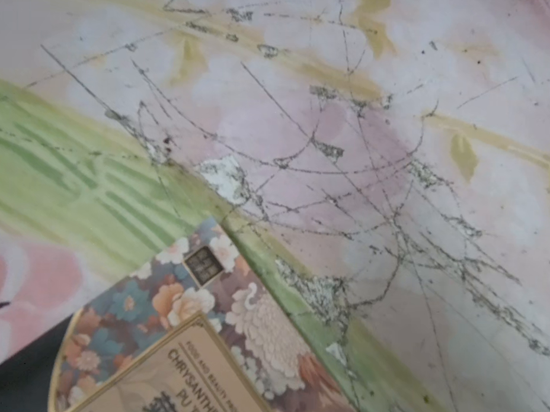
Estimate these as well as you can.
Query: How far back from the lens is the sachet at (196, 370)?
Result: 12 cm.
Query: How far is the surface at (540, 153) to the surface at (197, 404)?
Result: 16 cm.
Query: What's the depth of the surface at (491, 58) in this frame?
Result: 18 cm.
Query: Compare the depth of the surface at (120, 165) and the surface at (197, 404). Which is farther?
Result: The surface at (120, 165).
Query: Depth reading at the surface at (104, 180)?
Result: 14 cm.
Query: Range to the surface at (540, 153)?
Result: 16 cm.
Query: Judging from the image, how far is the surface at (197, 308) from the surface at (285, 192)?
Result: 5 cm.
